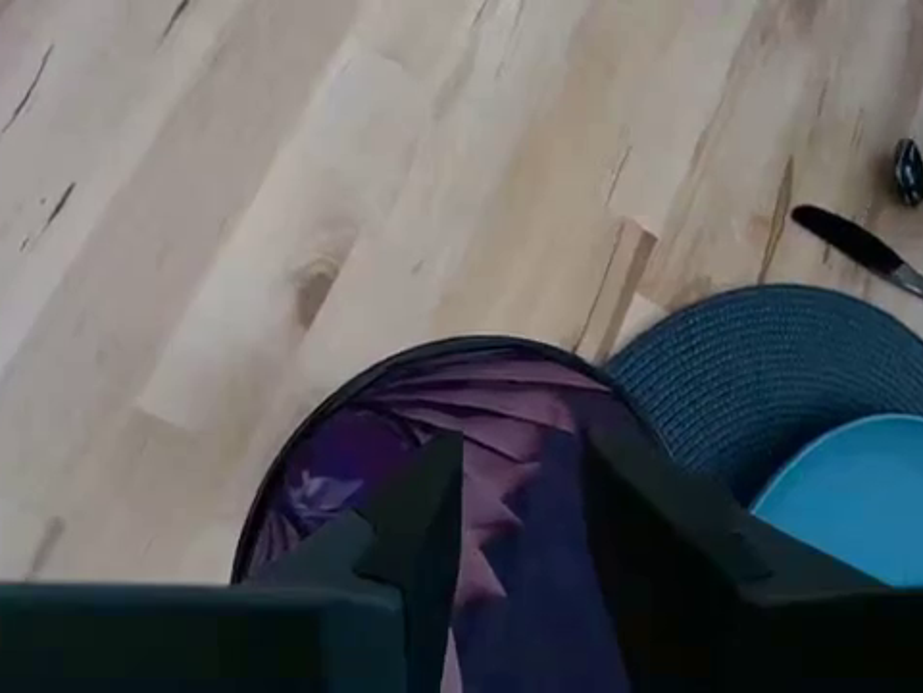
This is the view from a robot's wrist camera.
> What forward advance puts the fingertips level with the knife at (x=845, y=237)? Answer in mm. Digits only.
270
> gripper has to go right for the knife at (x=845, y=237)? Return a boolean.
True
